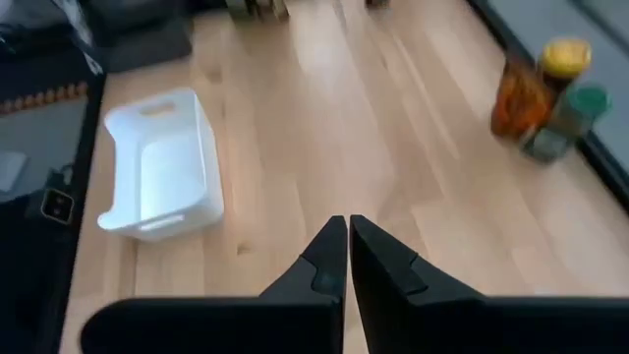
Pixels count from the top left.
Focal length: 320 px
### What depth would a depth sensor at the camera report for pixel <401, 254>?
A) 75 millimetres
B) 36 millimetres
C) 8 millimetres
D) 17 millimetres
A) 75 millimetres

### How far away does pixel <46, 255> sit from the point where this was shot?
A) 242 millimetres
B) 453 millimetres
B) 453 millimetres

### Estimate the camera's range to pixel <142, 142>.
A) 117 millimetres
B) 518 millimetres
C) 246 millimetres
B) 518 millimetres

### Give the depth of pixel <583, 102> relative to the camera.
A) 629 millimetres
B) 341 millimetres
B) 341 millimetres

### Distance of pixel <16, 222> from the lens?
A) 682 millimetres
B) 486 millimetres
B) 486 millimetres

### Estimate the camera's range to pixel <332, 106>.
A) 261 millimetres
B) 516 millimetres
B) 516 millimetres

